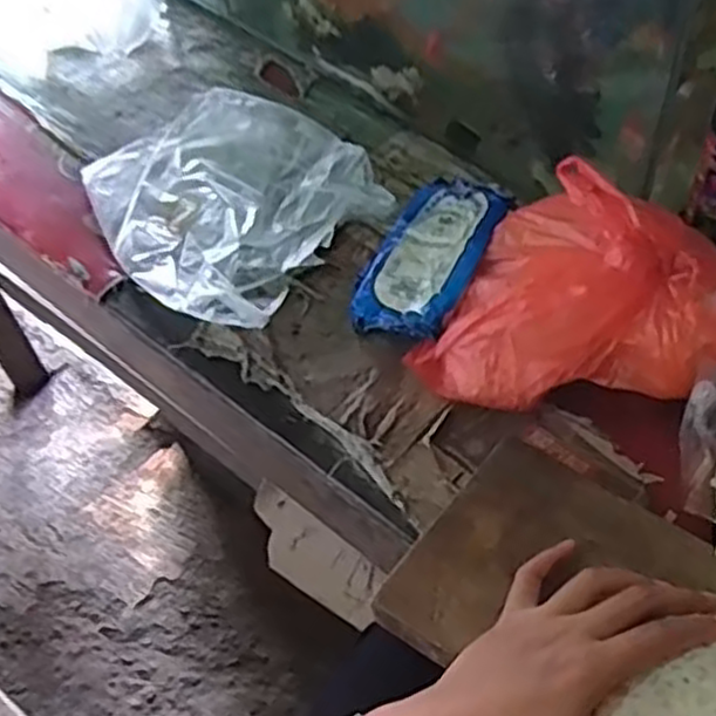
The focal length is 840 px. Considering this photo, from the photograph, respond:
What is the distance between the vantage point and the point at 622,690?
395mm

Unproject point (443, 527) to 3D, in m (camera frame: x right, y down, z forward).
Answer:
(0.053, 0.105, 0.506)

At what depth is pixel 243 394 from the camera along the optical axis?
0.627 metres

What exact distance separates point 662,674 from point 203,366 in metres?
0.397

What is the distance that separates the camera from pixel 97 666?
1.204 m

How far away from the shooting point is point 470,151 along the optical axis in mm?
782

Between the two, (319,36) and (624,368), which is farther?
(319,36)

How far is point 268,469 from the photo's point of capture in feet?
3.550

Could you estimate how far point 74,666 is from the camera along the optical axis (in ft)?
3.955

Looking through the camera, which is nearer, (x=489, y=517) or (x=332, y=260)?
(x=489, y=517)

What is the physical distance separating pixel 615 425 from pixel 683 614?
0.196 meters

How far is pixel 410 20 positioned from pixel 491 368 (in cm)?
34.6

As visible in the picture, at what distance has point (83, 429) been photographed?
4.895 ft

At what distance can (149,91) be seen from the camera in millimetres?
878

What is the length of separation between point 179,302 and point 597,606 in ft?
1.310

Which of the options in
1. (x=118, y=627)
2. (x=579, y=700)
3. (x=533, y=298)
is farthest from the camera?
(x=118, y=627)

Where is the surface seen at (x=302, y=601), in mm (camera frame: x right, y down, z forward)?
(-80, 357, 1203)

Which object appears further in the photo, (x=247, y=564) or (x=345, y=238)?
(x=247, y=564)

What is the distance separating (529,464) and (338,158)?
0.338 metres

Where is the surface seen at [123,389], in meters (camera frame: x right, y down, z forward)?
(-0.406, 0.068, 1.567)

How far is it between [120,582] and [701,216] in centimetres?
100.1

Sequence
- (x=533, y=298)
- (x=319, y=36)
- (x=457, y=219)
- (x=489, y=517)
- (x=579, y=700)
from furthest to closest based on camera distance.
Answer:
1. (x=319, y=36)
2. (x=457, y=219)
3. (x=533, y=298)
4. (x=489, y=517)
5. (x=579, y=700)

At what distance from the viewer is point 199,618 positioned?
1.236 meters
